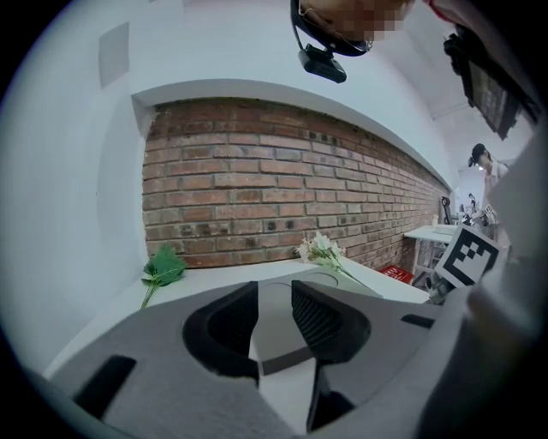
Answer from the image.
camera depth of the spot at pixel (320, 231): 57.1 cm.
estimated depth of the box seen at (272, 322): 16.3 cm.
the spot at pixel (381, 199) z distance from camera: 70.0 cm.
